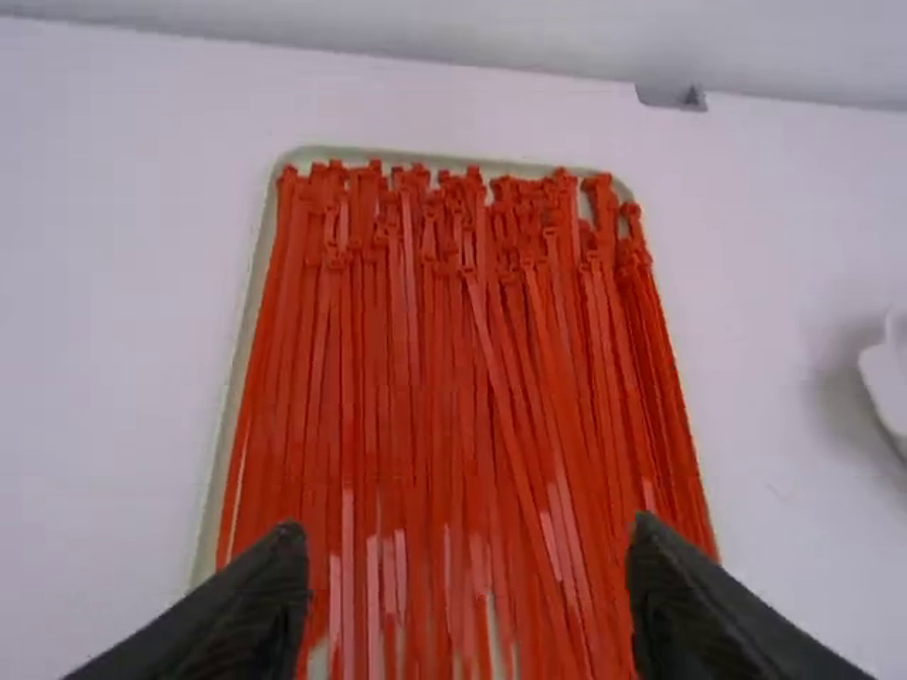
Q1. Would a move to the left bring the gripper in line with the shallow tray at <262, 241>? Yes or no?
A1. Yes

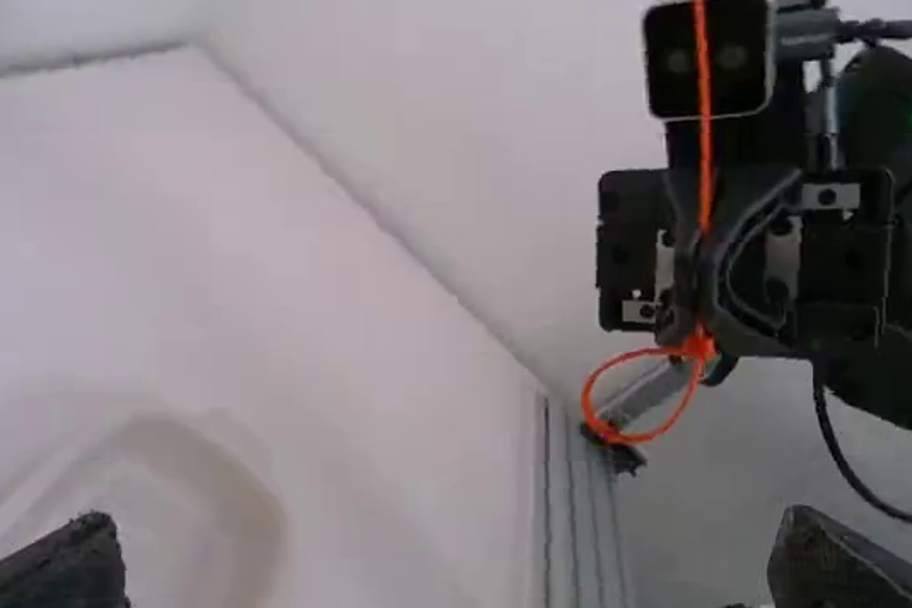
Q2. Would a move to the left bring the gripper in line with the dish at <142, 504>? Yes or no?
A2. Yes

